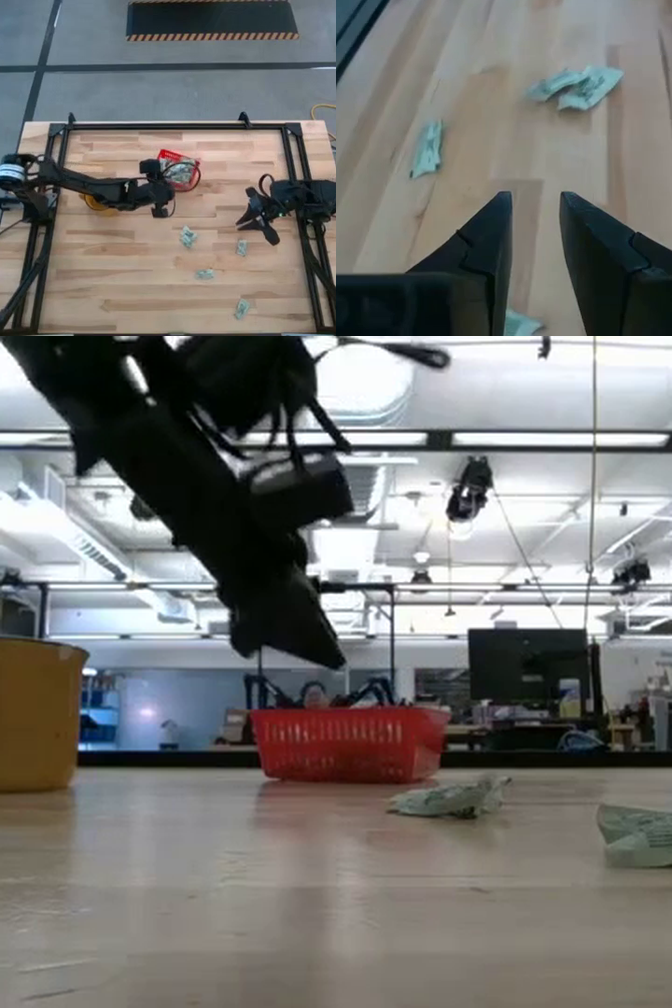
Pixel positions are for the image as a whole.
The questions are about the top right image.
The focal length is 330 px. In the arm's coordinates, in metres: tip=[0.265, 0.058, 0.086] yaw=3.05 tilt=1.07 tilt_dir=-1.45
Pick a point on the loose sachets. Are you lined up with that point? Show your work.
Loose sachets: at (575, 85)
Going straight down, the gripper lands at: (590, 288)
Offset right in the image ≈ 0.011 m, ignoring height (the point only appears left of the landing spot because of the viewpoint)
Offset up in the image ≈ 0.156 m
Image right, in the arm's axes = (cos(yaw), sin(yaw)) = (cos(3.05), sin(3.05)) = (-0.996, 0.091)
Image up, in the arm's axes = (-sin(yaw), cos(yaw)) = (-0.091, -0.996)
Move = offset right × image right + offset up × image up = 0.011 × (-0.996, 0.091) + 0.156 × (-0.091, -0.996) = (-0.025, -0.154) m
New position = tip + move = (0.265, 0.058) + (-0.025, -0.154) = (0.240, -0.096) m
Length of the move = √((-0.025)² + (-0.154)²) = 0.156 m
Lined up (within 0.02 m)? 0.156 ≥ 0.02, so no
